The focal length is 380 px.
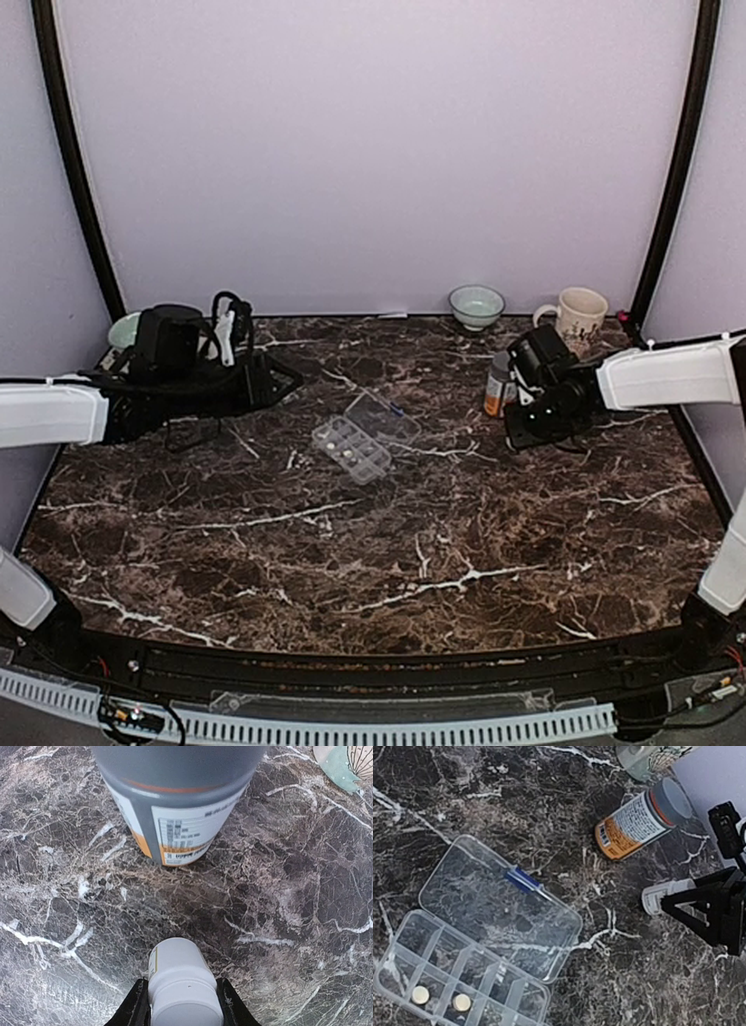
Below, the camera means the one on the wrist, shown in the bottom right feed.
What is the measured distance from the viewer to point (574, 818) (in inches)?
17.34

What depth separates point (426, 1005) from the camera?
244 mm

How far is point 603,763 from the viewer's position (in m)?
0.54

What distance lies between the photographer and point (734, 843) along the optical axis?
34.6cm

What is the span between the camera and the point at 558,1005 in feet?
1.05

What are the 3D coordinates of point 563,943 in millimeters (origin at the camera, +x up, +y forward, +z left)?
(-53, 351, -4)

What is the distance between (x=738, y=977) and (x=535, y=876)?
39.8 centimetres

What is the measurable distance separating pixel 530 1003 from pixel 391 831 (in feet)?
0.58

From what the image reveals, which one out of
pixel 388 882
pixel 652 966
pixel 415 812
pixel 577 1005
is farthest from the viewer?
pixel 652 966

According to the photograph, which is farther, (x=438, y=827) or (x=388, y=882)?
(x=438, y=827)

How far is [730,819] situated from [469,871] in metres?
0.25

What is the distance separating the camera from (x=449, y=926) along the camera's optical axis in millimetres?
271

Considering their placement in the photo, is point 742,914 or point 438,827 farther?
point 742,914

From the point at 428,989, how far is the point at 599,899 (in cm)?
21.6

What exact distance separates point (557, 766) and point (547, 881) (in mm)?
172

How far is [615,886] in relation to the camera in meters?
0.44

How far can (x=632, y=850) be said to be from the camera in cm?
42.9

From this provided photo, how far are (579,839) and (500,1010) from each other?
21.9 cm

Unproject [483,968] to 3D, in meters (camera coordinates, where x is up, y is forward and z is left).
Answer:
(-0.064, 0.288, 0.058)

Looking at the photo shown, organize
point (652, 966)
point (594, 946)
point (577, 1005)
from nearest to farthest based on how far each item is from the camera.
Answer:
point (577, 1005) → point (594, 946) → point (652, 966)

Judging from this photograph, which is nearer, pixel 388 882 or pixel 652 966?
pixel 388 882

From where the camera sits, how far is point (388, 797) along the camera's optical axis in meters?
0.29

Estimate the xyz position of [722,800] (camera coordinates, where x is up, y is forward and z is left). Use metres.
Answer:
(0.176, 0.746, -0.344)
